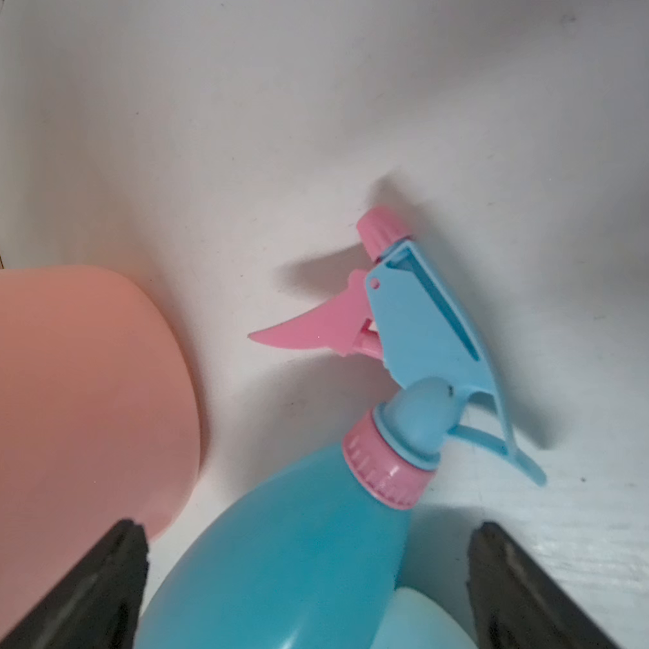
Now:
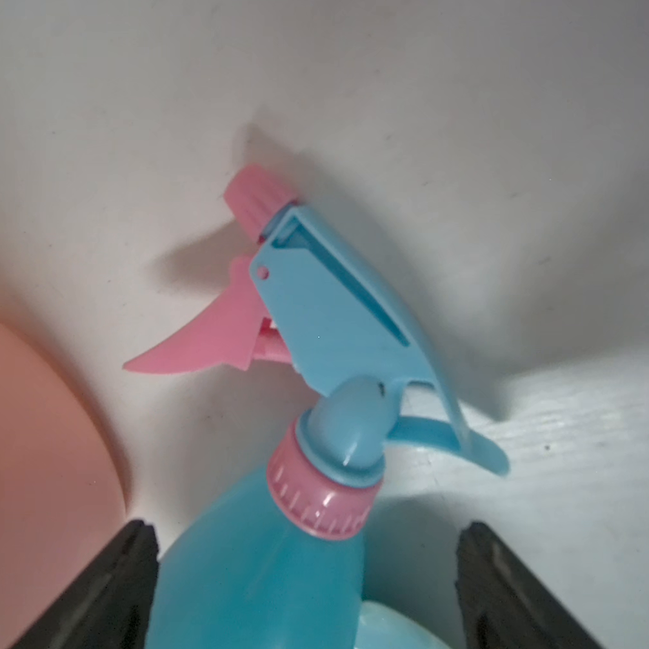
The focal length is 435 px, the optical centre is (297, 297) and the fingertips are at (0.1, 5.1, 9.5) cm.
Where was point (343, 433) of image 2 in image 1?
[413, 420]
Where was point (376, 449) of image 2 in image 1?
[436, 442]
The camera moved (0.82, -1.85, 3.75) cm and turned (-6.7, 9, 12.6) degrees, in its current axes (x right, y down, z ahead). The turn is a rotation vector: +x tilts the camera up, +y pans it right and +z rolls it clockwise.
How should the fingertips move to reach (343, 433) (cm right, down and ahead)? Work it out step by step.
In image 1: (413, 420)
Lens distortion: small
Corrected for the turn = (413, 420) rotated by (6.7, -9, -12.6) degrees = (358, 345)
Parallax in y = 345 - 433 = -88 px
Pixels from centre = 345 - 297 = 48 px
Depth = (focal length · move down - pixels from centre · move ahead) / parallax = (435 · (-1.85) - 48 · 3.75) / (-88) = (-804.75 - 180) / (-88) = -984.75 / (-88) = 11.2 cm
Right of the camera ≈ 1.2 cm
Down from the camera ≈ 3.3 cm
Offset = (right, down, depth) - fingertips = (1.2, 3.3, 11.2) - (0.1, 5.1, 9.5) = (1.1, -1.8, 1.7) cm
Is that point where the fingertips would close? no
